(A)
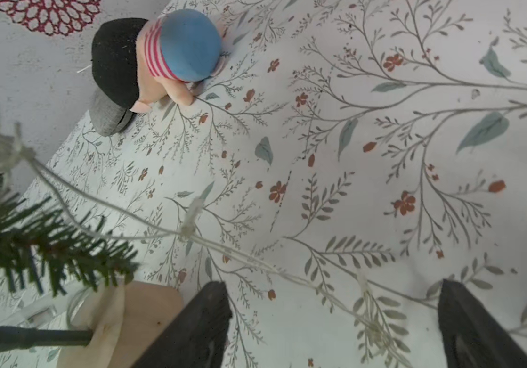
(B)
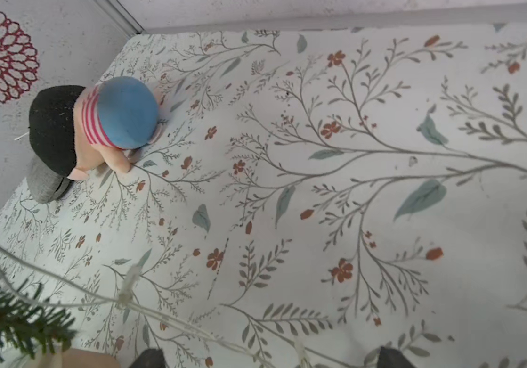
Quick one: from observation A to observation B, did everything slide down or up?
down
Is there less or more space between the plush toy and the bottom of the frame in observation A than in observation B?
more
